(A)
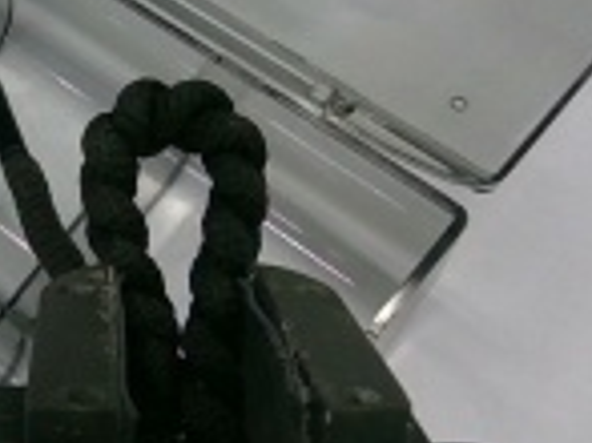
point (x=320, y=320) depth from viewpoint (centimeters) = 9
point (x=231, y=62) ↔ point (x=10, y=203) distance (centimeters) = 7
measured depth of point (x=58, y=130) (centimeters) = 21
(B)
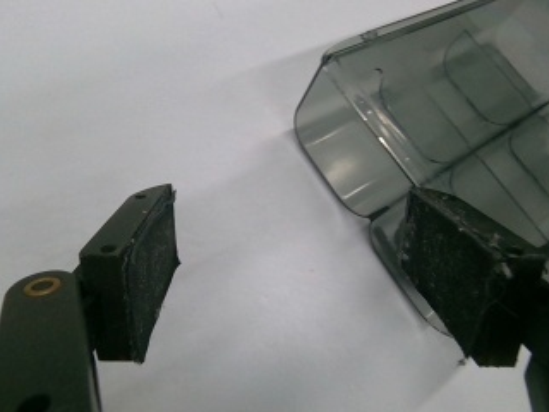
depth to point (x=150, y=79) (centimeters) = 18
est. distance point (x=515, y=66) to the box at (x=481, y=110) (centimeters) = 6
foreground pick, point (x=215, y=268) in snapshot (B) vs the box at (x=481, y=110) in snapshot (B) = point (x=215, y=268) in snapshot (B)
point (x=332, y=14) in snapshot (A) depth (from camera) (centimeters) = 22
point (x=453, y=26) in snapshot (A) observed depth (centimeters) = 21
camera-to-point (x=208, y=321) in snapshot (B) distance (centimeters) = 14
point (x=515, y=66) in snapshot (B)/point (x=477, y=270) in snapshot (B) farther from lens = point (x=515, y=66) in snapshot (B)
